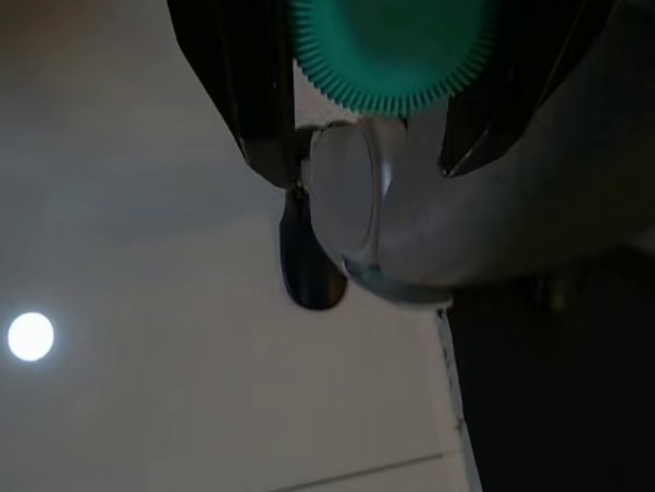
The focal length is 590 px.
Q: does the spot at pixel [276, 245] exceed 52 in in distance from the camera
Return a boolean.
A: false
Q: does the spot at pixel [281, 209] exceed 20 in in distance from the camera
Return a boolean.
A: true
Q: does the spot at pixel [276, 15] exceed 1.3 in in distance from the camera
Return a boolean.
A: true
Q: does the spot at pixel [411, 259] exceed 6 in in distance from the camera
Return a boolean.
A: true
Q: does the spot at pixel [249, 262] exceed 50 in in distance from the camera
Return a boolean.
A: false
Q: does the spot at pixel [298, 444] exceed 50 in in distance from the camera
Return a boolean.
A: false
